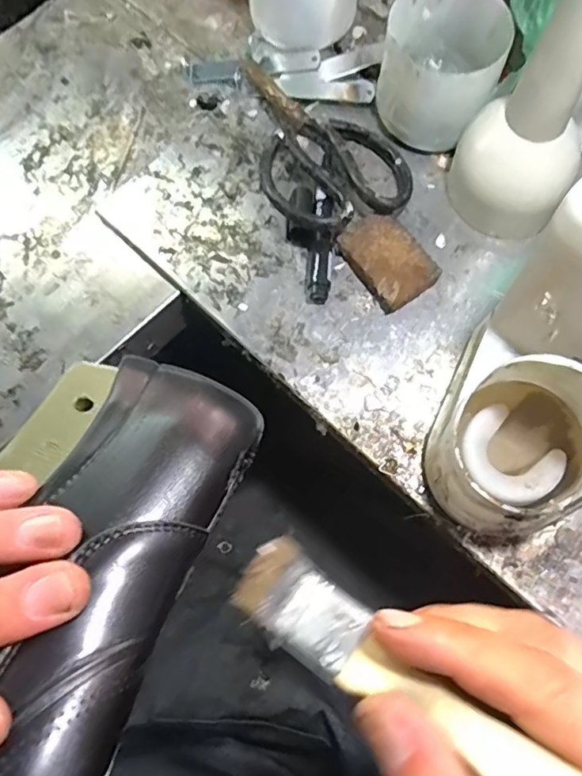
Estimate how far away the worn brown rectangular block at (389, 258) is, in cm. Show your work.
Edge pixels: (354, 218), (418, 297)
Real size ~ 7.5 cm
Size in pixels = sqrt((418 - 354)**2 + (297 - 218)**2) = 102 px
Focal length ~ 530 px
Depth = focal length * real size / size in pixels = 530 * 7.5 / 102 = 39.0 cm
